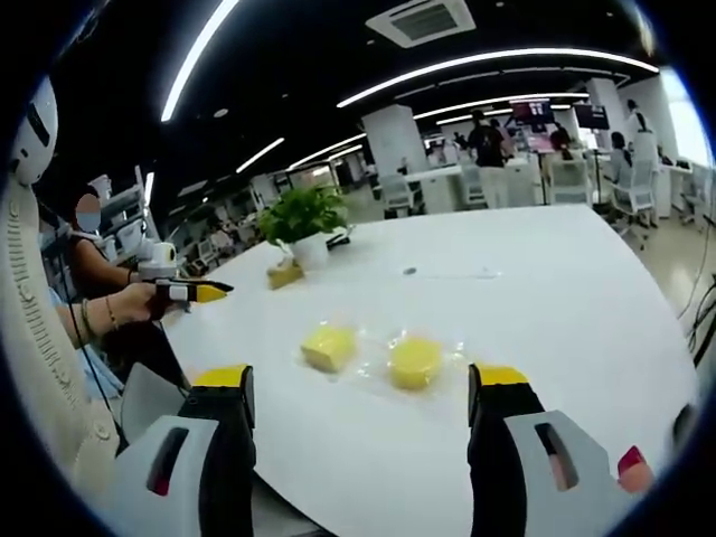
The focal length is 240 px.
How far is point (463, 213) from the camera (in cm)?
102.3
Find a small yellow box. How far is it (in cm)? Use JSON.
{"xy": [329, 347], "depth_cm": 40.1}
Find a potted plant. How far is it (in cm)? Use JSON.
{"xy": [307, 213], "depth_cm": 86.1}
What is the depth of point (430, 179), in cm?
302.0
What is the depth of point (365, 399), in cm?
31.8
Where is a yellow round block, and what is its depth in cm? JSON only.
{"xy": [414, 357], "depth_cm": 32.4}
